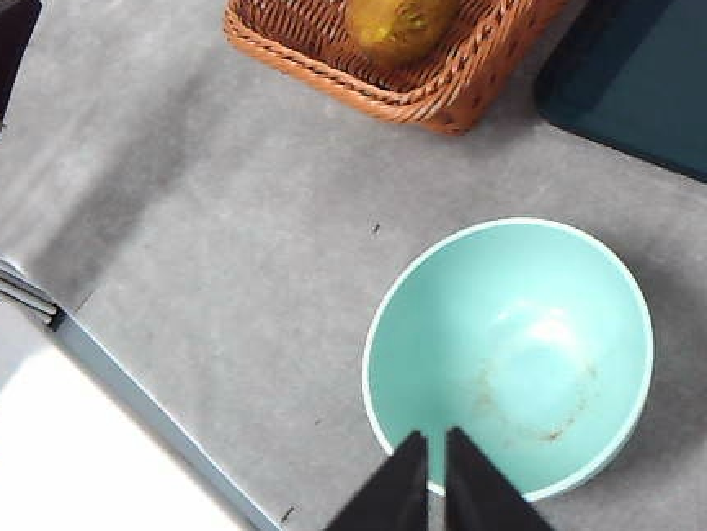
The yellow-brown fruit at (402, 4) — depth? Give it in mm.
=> Roughly 414 millimeters from the viewpoint.
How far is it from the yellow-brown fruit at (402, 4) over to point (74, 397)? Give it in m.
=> Close to 0.302 meters.
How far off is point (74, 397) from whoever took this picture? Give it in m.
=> About 0.463 meters.
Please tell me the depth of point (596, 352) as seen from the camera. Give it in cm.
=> About 32.2 centimeters from the camera.
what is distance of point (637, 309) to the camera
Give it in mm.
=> It's roughly 282 millimeters from the lens.
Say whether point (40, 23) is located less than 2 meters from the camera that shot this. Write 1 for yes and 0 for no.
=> 1
